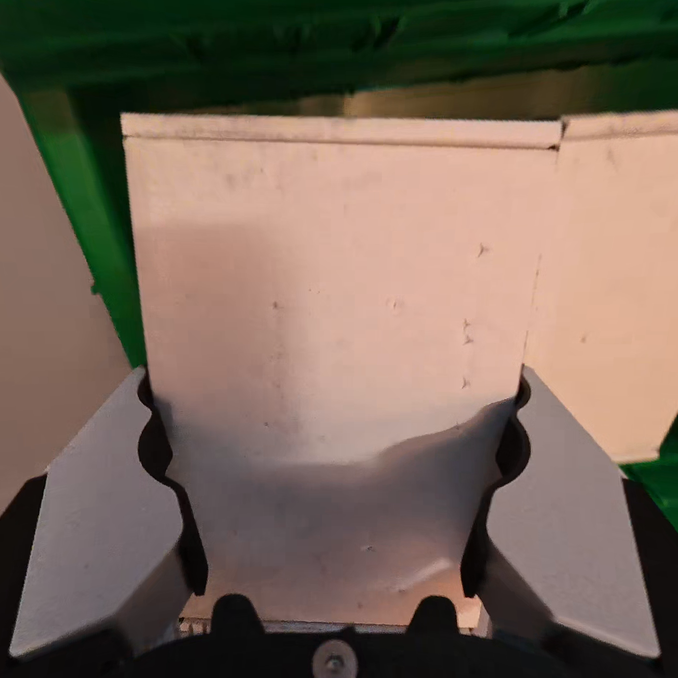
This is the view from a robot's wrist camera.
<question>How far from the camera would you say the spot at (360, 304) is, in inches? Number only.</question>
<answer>4.1</answer>
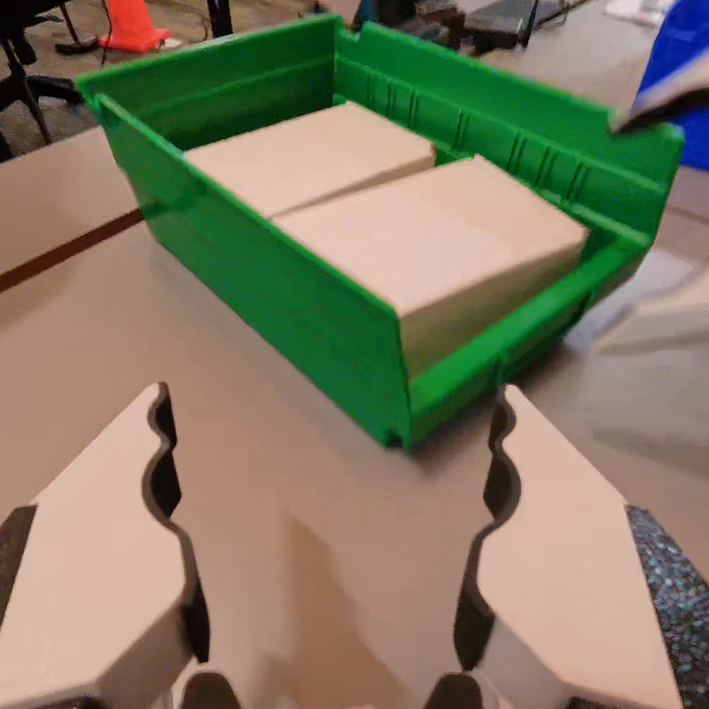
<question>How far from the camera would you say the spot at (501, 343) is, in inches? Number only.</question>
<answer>9.3</answer>
